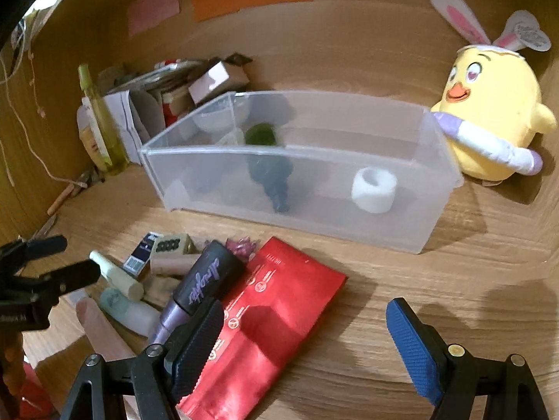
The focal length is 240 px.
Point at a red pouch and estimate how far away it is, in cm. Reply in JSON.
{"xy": [274, 308], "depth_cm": 12.7}
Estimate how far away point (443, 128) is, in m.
0.195
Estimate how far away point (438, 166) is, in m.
0.160
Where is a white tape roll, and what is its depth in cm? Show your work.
Position in the image: (373, 192)
Endpoints: (352, 186), (395, 194)
Size in pixels = √((395 − 352)² + (194 − 186)²) = 44 px
Real size ≈ 2.7 cm
Depth = focal length × real size ÷ size in pixels = 240 × 2.7 ÷ 44 = 14.7 cm
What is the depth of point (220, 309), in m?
0.105
